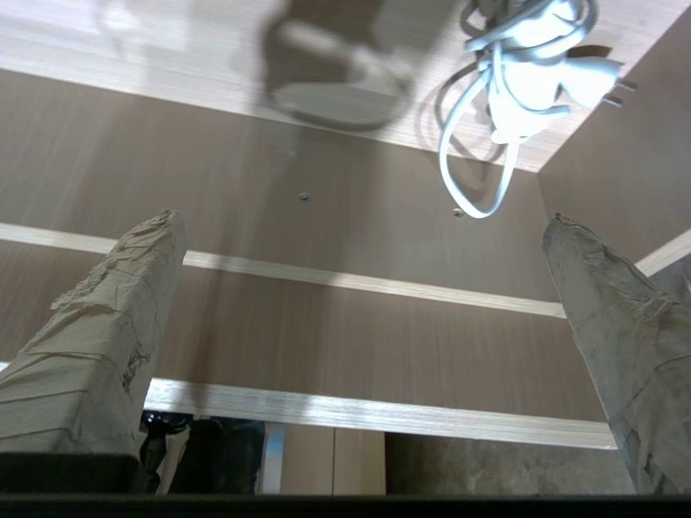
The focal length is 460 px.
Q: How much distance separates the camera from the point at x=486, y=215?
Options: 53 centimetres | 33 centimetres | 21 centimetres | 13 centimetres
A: 33 centimetres
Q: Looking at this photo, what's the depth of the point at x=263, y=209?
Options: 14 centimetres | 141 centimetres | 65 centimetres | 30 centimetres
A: 30 centimetres
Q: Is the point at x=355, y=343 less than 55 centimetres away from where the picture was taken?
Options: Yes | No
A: Yes
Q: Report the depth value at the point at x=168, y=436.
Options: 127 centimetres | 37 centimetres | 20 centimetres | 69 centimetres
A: 127 centimetres
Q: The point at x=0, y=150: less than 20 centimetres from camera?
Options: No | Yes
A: No
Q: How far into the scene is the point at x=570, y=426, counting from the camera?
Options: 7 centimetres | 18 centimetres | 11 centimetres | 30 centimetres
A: 30 centimetres
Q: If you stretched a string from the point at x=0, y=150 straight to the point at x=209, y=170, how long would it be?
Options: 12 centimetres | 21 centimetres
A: 12 centimetres
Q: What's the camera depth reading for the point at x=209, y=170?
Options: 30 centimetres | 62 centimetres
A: 30 centimetres
